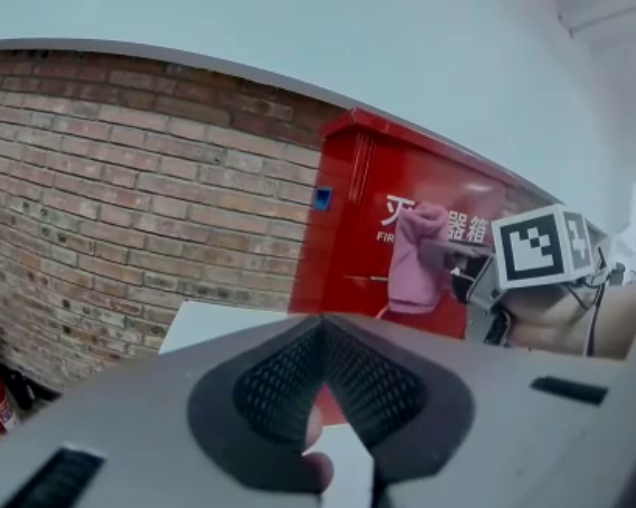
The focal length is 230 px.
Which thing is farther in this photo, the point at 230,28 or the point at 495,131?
the point at 495,131

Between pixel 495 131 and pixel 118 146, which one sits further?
pixel 495 131

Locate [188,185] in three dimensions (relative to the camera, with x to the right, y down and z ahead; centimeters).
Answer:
(-37.6, -18.4, 60.9)

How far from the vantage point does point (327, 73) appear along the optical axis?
0.476 metres

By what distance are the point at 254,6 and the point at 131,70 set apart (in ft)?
1.380

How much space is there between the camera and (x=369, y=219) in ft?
1.019

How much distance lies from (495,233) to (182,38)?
0.709 m

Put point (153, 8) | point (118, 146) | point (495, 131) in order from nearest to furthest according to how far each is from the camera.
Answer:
point (153, 8)
point (118, 146)
point (495, 131)

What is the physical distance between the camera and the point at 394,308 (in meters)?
0.345

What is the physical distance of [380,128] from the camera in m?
0.265

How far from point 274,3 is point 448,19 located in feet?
2.017

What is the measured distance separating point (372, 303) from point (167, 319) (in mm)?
690

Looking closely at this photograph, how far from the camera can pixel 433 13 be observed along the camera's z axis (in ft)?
1.533

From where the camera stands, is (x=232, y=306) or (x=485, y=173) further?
(x=232, y=306)

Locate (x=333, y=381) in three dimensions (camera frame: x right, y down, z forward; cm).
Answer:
(0.7, 6.1, 11.1)

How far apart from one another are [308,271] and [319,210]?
0.106 metres

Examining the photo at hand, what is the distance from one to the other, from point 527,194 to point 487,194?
1.144m

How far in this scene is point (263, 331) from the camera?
0.101 meters

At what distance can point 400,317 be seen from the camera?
0.371 metres

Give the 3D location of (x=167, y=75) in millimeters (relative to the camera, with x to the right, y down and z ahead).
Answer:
(-451, -495, 483)

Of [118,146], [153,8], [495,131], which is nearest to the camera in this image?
[153,8]

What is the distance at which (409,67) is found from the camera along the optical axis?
519 mm

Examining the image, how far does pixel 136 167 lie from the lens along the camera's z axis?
550mm
